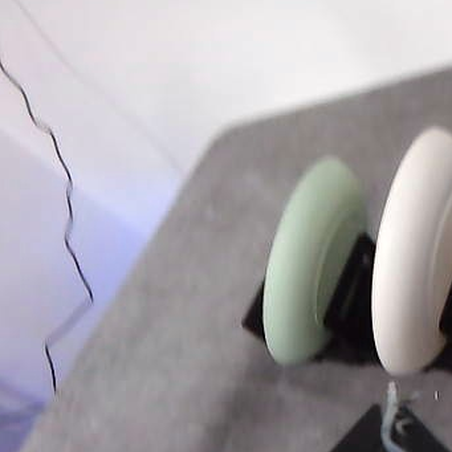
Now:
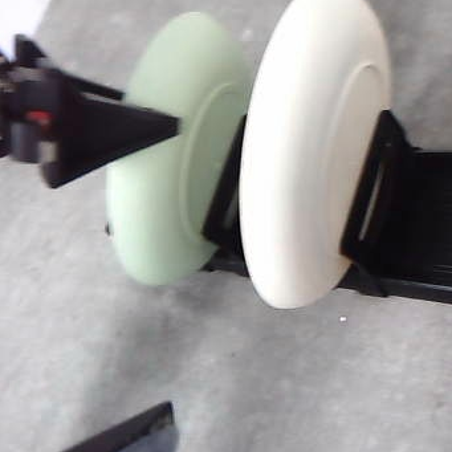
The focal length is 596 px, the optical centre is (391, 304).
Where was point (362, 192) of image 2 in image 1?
out of view
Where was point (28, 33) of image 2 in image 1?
[173, 189]
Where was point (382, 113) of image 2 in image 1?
out of view
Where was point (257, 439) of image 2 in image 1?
out of view
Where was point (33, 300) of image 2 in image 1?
[162, 393]
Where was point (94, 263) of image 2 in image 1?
[218, 360]
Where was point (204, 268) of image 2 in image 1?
[318, 357]
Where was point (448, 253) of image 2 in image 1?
out of view
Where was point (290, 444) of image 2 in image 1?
out of view
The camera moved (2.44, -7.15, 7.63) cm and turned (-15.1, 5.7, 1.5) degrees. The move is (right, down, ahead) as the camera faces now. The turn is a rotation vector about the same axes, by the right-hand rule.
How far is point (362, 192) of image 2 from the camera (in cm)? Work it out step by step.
Same point in image 1: out of view, so can't triangulate
Depth by eye ≈ 39.0 cm
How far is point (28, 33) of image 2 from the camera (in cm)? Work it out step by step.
Same point in image 1: (173, 189)
Lens distortion: small
With the camera's turn undone = (173, 189) rotated by (15.1, -5.7, -1.5) degrees = (72, 11)
Disparity in x = 72 − 28 = 44 px
Pixels from centre = 72 − 391 = -319 px
Depth = (focal length × move right − pixels from centre × move ahead) ÷ disparity = (596 × 2.44 − (-319) × 7.63) ÷ 44 = (1454.24 − (-2433.97)) ÷ 44 = 3888.21 ÷ 44 = 88.4 cm
